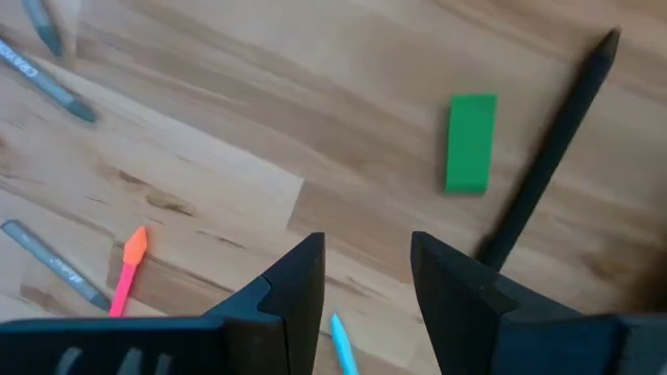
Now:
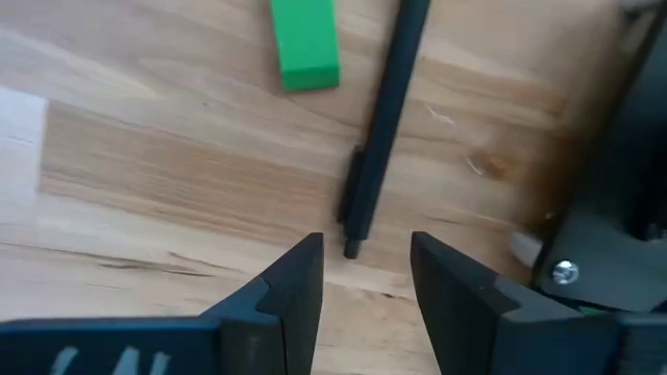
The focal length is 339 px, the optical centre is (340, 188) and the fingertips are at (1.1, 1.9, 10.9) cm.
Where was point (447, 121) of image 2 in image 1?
[565, 228]
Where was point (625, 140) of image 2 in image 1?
out of view
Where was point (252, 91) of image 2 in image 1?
[423, 190]
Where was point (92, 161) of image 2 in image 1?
[319, 216]
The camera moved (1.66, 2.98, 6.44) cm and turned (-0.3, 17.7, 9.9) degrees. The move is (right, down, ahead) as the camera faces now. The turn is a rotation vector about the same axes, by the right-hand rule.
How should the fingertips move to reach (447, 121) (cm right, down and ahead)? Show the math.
Same point in image 1: (565, 228)
Lens distortion: small
Without the rotation = (565, 228) rotated by (0.3, -17.7, -9.9) degrees = (439, 195)
Disparity in y = 195 − 121 = 74 px
Pixels from centre = 195 − 188 = 7 px
Depth = (focal length × move down − pixels from centre × move ahead) / disparity = (339 × 2.98 − 7 × 6.44) / 74 = (1010.22 − 45.08) / 74 = 965.14 / 74 = 13.0 cm
Right of the camera = (x − centre x) × depth / focal length = (447 − 340) × 13.0 / 339 = 4.1 cm
Down from the camera = (y − centre y) × depth / focal length = (121 − 188) × 13.0 / 339 = -2.6 cm
From the fingertips = (right, down, depth) − fingertips = (4.1, -2.6, 13.0) − (1.1, 1.9, 10.9) = (3.0, -4.5, 2.1) cm
Between the fingers? no
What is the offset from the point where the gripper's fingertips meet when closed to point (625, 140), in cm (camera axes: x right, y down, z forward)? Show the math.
Same point in image 1: out of view, so can't triangulate
Depth ≈ 11.8 cm
Right of the camera ≈ 10.1 cm
Down from the camera ≈ -1.7 cm
From the fingertips = (right, down, depth) − fingertips = (10.1, -1.7, 11.8) − (1.1, 1.9, 10.9) = (9.0, -3.6, 0.9) cm
Between the fingers? no
